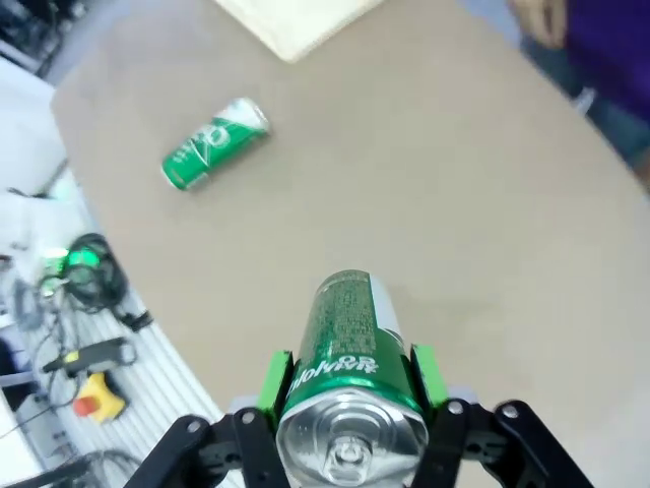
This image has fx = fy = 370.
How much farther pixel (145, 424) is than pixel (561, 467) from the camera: 51.1 centimeters.
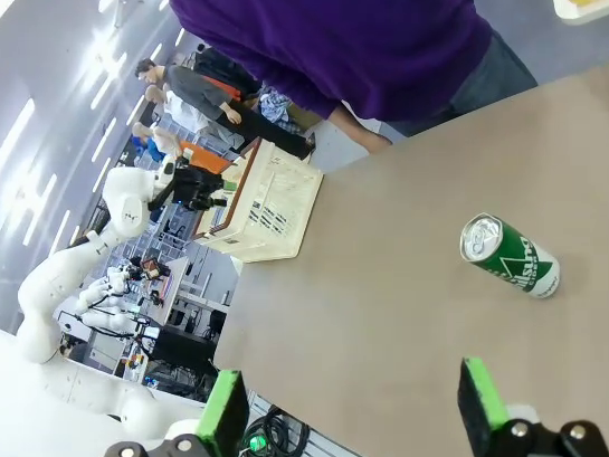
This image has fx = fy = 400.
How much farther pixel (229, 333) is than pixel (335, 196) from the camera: 23.3 centimeters.
